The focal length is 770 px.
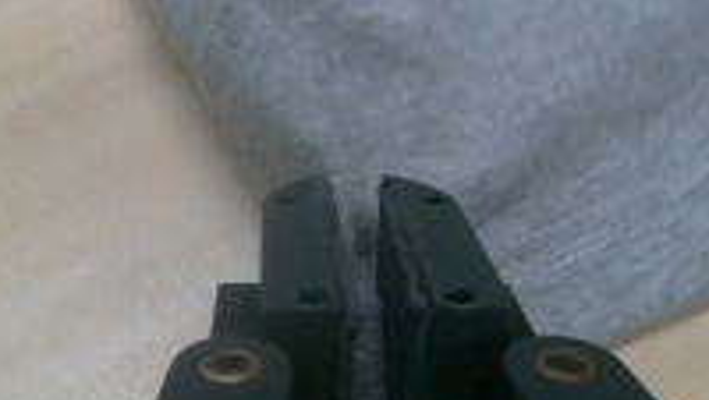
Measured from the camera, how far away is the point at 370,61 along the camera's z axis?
122 mm

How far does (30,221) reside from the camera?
0.12 metres

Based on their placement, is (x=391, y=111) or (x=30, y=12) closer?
(x=391, y=111)

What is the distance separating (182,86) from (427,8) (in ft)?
0.15

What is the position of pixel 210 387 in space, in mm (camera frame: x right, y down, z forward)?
(-13, 16, 67)

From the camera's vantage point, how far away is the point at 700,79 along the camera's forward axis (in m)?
0.13

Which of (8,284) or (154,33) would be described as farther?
(154,33)

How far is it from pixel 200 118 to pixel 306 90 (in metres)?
0.03

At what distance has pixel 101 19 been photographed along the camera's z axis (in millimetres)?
143

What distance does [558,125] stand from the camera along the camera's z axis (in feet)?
0.39

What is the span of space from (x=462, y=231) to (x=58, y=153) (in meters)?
0.08

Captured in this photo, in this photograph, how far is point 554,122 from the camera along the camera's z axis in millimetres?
119

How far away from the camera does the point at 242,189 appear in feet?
0.41

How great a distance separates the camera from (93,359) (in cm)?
11.7

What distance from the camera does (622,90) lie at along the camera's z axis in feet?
0.41

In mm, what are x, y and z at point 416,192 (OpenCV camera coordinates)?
(7, -1, 97)

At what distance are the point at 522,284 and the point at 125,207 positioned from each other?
6.6cm

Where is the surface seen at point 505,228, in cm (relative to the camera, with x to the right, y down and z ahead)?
(2.1, 0.4, 11.1)

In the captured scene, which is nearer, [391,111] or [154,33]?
[391,111]
